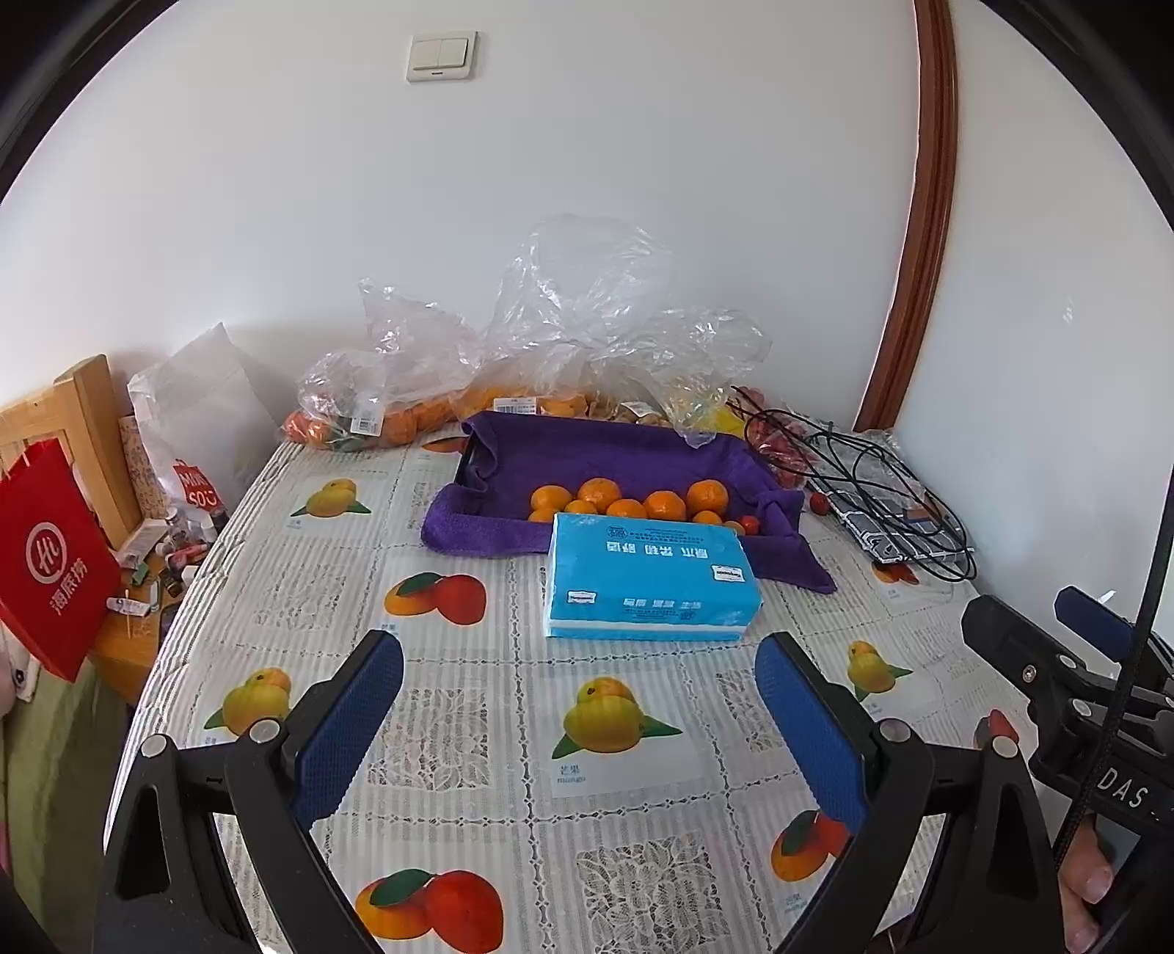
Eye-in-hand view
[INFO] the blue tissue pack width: 0.092 m.
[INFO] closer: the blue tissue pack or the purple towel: The blue tissue pack.
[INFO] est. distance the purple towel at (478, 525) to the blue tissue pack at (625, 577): 0.136 m.
